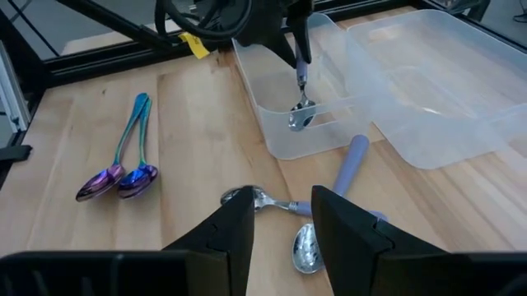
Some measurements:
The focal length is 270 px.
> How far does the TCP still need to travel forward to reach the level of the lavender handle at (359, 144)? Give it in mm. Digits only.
198
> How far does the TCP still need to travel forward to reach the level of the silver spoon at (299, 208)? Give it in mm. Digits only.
137
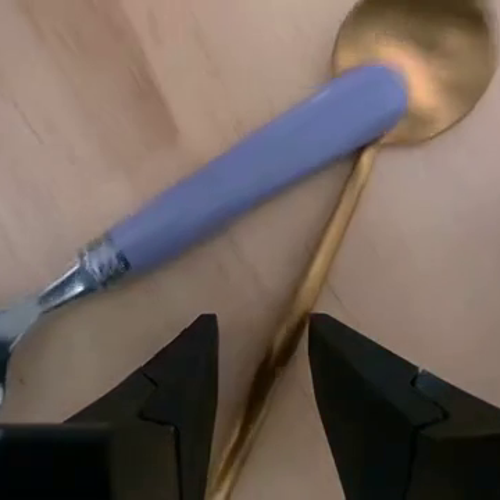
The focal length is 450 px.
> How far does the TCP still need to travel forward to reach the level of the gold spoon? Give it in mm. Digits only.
36
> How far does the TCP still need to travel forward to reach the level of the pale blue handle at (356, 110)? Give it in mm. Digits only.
26
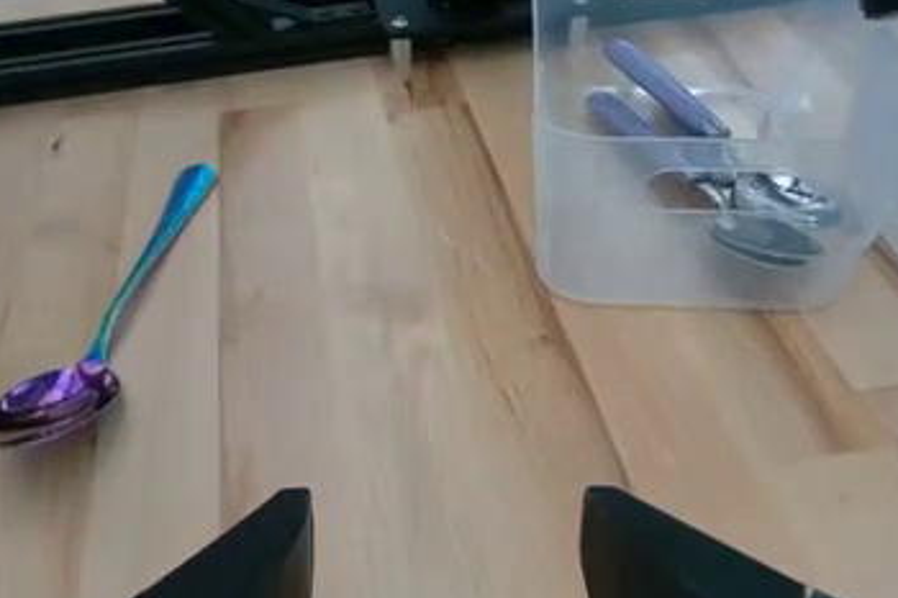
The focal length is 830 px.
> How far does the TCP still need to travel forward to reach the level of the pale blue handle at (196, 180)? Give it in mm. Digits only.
335
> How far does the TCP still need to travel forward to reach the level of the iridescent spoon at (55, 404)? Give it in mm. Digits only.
181
